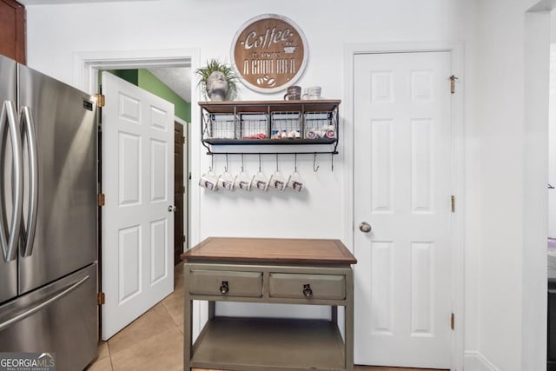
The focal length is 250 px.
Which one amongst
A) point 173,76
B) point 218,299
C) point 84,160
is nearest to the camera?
point 218,299

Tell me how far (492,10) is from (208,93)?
1831mm

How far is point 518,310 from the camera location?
137 centimetres

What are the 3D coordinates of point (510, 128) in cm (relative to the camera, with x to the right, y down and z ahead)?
(132, -33, 142)

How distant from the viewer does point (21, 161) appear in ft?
3.73

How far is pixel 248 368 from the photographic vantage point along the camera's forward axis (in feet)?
4.18

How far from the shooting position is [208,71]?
1.64 m

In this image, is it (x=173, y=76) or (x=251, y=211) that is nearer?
(x=251, y=211)

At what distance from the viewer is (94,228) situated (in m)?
1.65

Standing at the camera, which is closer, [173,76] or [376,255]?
[376,255]

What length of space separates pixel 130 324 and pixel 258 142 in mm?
1922

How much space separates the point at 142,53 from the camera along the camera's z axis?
5.81 ft

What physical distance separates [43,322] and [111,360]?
652 millimetres

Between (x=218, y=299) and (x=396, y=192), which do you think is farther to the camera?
(x=396, y=192)

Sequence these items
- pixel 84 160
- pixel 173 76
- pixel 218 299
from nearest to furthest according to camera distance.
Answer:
pixel 218 299
pixel 84 160
pixel 173 76

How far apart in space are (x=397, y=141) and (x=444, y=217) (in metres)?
0.59

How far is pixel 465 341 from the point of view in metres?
1.63

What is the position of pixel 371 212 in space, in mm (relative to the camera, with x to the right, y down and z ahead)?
(630, 182, 1687)

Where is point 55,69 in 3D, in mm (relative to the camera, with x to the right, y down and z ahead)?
(-1619, -839, 1816)

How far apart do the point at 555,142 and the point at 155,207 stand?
10.9 feet

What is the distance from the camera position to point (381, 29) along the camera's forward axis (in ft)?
5.48

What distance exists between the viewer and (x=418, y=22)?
1.66 m

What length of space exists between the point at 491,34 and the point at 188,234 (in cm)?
382
